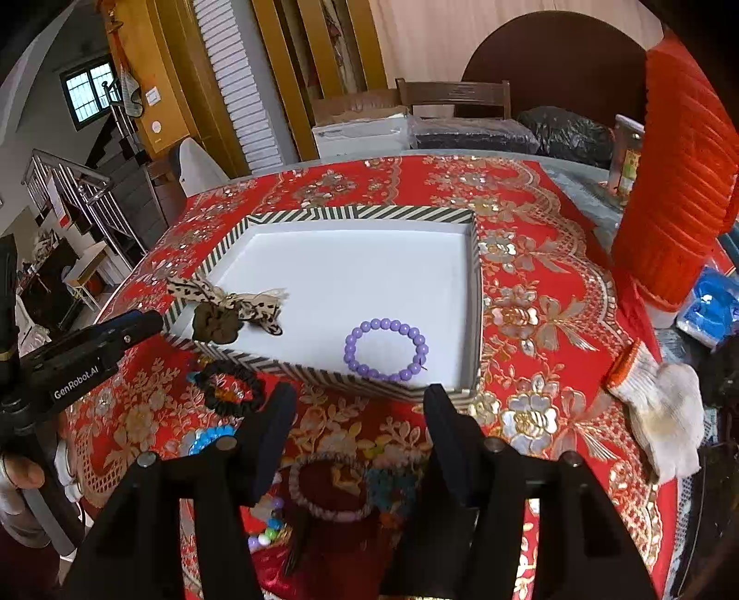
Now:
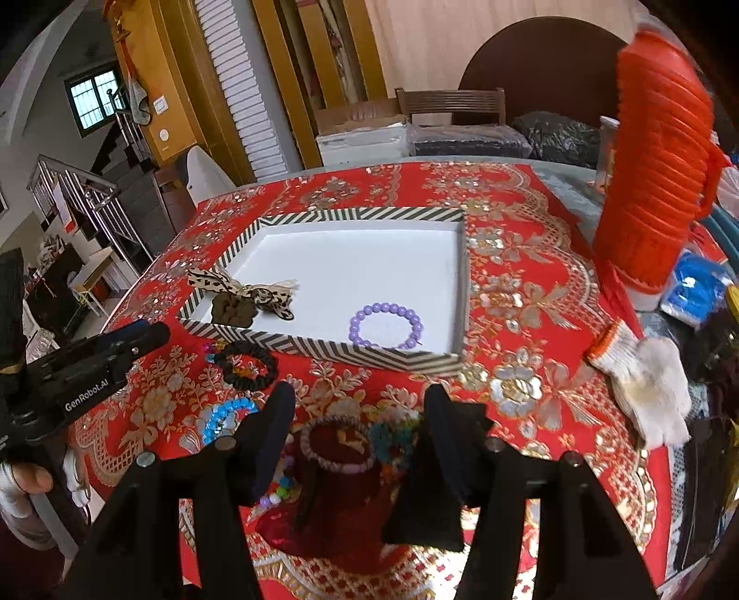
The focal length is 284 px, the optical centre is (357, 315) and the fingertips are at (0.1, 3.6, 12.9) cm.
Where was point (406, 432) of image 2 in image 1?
[408, 475]
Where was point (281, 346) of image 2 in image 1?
[268, 369]
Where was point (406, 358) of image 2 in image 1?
[409, 392]
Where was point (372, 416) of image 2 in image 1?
[369, 453]
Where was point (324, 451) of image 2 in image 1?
[315, 495]
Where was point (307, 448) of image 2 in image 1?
[296, 492]
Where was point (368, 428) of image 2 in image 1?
[365, 467]
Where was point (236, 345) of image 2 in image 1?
[218, 365]
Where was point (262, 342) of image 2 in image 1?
[246, 363]
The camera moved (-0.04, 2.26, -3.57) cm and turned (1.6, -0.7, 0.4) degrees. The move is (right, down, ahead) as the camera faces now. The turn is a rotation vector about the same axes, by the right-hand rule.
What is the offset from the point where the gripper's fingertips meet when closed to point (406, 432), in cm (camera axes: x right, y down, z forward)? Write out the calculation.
Same point in image 1: (408, 475)
Lens distortion: too large to triangulate
Depth ≈ 19.2 cm
Right of the camera ≈ 3.6 cm
Down from the camera ≈ 8.5 cm
Offset = (right, down, depth) − fingertips = (3.6, 8.5, 19.2) − (0.1, 3.6, 12.9) = (3.5, 4.9, 6.3) cm
Between the fingers? no
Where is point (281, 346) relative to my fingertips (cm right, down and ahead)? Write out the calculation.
Same point in image 1: (268, 369)
Lens distortion: small
Corrected for the turn = (268, 369) rotated by (-1.6, 0.7, -0.4) degrees = (272, 378)
Parallax in y = 378 − 346 = 32 px
Pixels from centre = 378 − 315 = 63 px
Depth = (focal length × move down − pixels from centre × move ahead) / parallax = (284 × 2.26 − 63 × (-3.57)) / 32 = (641.84 − (-224.91)) / 32 = 866.75 / 32 = 27.1 cm
Right of the camera ≈ -7.4 cm
Down from the camera ≈ 3.0 cm
Offset = (right, down, depth) − fingertips = (-7.4, 3.0, 27.1) − (0.1, 3.6, 12.9) = (-7.5, -0.6, 14.2) cm
Between the fingers? no
